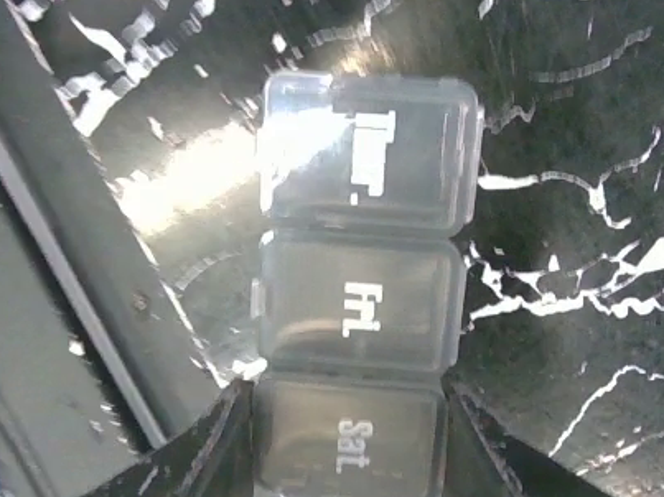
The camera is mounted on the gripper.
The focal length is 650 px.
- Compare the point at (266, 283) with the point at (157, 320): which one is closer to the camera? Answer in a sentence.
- That would be the point at (266, 283).
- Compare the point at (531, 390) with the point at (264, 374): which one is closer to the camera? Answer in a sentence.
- That would be the point at (264, 374).
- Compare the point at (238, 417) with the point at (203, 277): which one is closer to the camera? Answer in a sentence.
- That would be the point at (238, 417).
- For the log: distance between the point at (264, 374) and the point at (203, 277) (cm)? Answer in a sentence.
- That's roughly 11.5 cm.
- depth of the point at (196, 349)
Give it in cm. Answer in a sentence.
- The point at (196, 349) sits about 24.6 cm away.
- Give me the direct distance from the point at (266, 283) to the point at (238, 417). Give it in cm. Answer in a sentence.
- It comes to 2.6 cm.
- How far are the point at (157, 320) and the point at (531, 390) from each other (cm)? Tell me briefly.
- About 14.0 cm apart.
